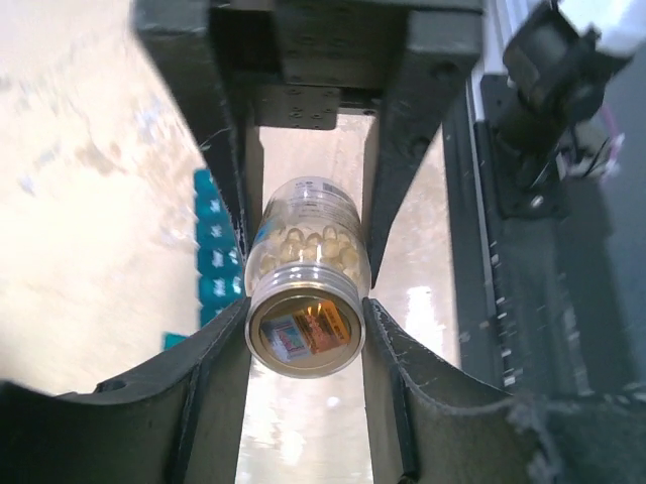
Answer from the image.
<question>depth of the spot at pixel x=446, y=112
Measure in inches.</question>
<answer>approx. 5.1 in</answer>
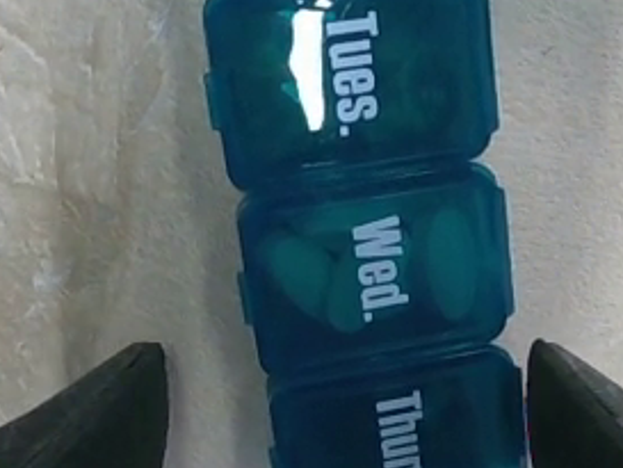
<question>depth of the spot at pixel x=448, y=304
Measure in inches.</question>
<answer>approx. 5.3 in</answer>
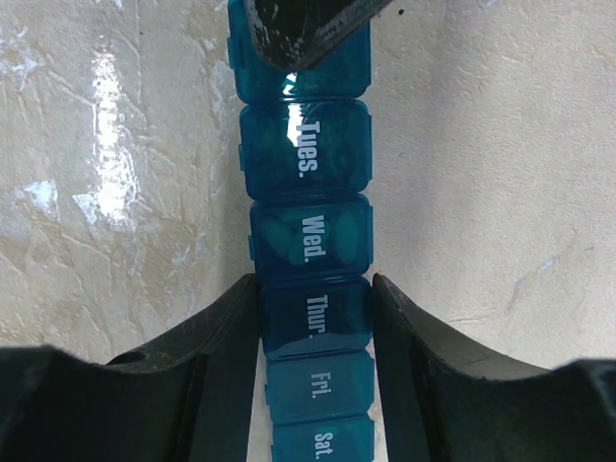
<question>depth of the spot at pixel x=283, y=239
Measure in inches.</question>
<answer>approx. 5.0 in</answer>
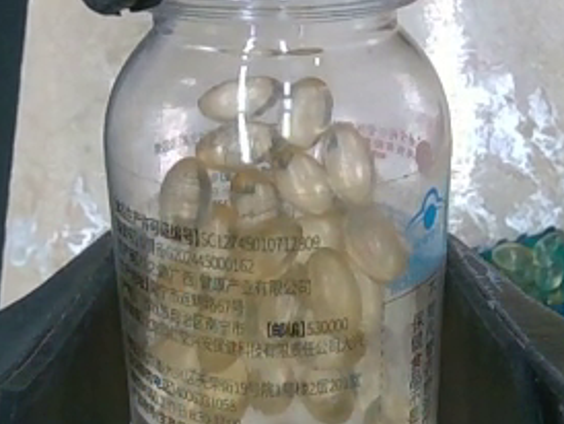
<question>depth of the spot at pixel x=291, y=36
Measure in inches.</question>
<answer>approx. 3.8 in</answer>
